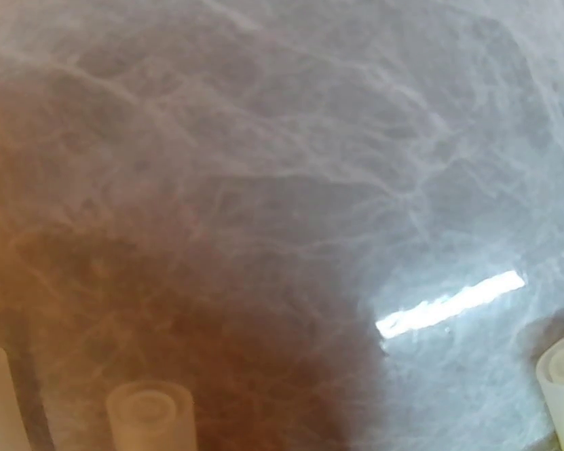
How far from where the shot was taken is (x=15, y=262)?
6.7 cm

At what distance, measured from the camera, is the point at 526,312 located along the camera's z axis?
0.277 feet

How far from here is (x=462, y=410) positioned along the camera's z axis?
89mm

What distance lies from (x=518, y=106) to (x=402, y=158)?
25mm

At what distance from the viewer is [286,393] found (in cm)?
8.1

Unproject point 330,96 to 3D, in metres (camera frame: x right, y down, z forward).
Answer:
(0.007, -0.020, 0.068)

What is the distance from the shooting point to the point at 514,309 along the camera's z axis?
83 millimetres

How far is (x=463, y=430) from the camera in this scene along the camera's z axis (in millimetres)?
91

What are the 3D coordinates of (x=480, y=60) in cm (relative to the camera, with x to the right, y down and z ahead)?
(3.3, -2.9, 6.9)

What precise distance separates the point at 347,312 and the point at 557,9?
0.235ft

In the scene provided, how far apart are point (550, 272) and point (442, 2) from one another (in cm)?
5.8

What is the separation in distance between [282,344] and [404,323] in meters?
0.023

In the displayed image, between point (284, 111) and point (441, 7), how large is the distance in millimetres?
32

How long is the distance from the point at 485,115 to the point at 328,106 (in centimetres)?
2.8

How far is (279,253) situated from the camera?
0.073m

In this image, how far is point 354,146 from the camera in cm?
7.0

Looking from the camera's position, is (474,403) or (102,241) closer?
(102,241)

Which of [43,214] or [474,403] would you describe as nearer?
[43,214]

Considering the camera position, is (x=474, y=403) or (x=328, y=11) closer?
(x=328, y=11)

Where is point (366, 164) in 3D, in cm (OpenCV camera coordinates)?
(1.3, -1.0, 7.1)

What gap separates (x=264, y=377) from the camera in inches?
3.11
